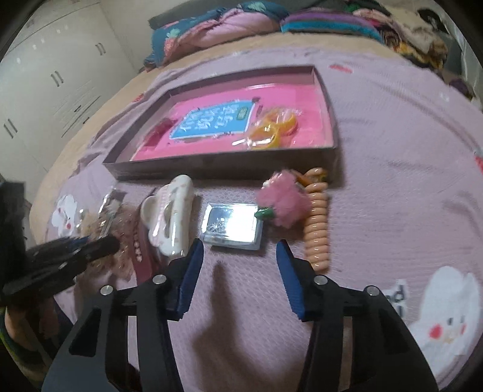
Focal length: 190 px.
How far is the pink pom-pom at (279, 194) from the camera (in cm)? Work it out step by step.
Physical span ≈ 3.4 cm
Endpoints: (268, 181), (301, 218)
Span in the image = sqrt((301 - 268)^2 + (218 - 181)^2) = 50 px
Distance from the camera = focal length * physical span / span in the image = 190 * 3.4 / 50 = 12.9 cm
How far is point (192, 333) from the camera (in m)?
0.108
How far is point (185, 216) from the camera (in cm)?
15.1
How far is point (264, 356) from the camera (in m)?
0.089
